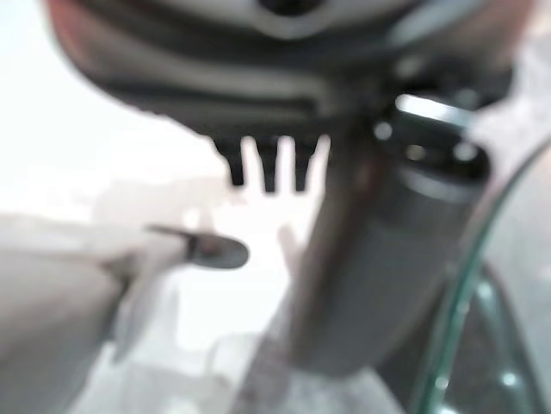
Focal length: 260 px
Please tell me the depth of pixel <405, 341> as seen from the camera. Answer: That's 17.9 cm.
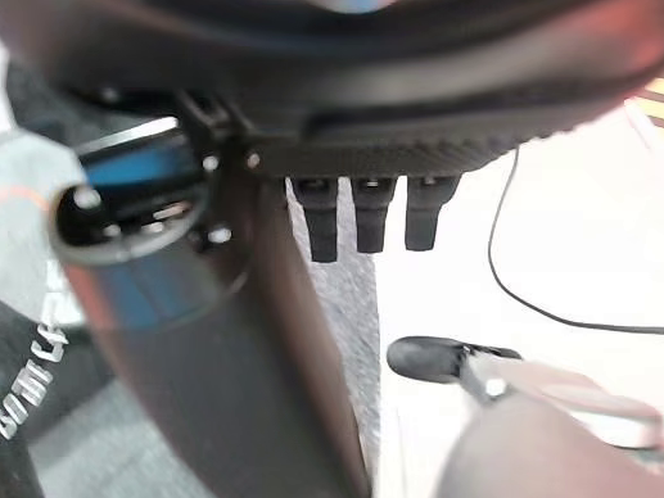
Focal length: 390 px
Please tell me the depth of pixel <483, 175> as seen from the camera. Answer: That's 65.2 cm.
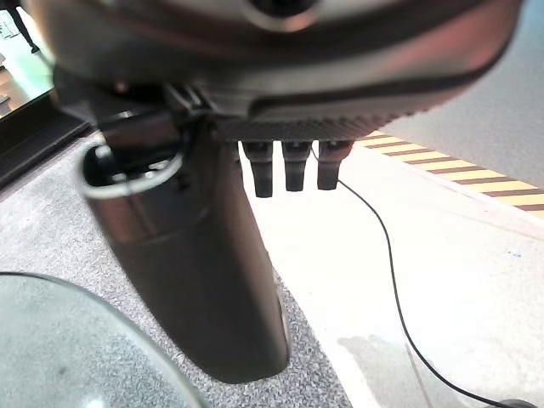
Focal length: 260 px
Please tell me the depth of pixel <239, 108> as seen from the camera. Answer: That's 5.4 cm.
